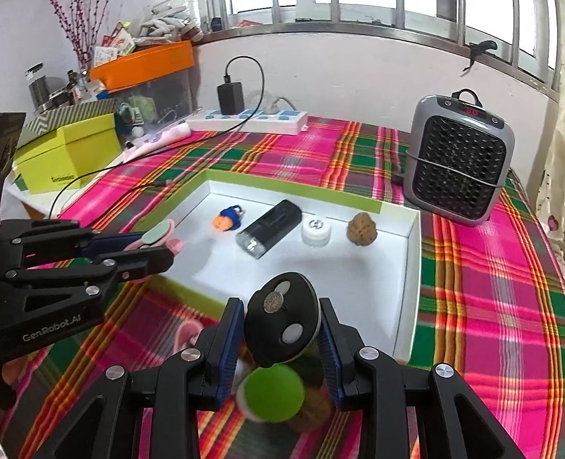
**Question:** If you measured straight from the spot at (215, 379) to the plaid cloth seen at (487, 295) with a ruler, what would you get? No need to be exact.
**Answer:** The distance of the spot at (215, 379) from the plaid cloth seen at (487, 295) is about 10 in.

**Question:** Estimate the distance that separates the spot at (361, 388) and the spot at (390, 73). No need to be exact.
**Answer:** The vector from the spot at (361, 388) to the spot at (390, 73) has a length of 23 in.

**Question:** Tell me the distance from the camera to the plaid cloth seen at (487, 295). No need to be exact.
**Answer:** Measured from the camera, the plaid cloth seen at (487, 295) is 7 in away.

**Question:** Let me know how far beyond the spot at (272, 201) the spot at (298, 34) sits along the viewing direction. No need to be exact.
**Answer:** Subtracting the depth of the spot at (272, 201) from that of the spot at (298, 34) gives 7 in.

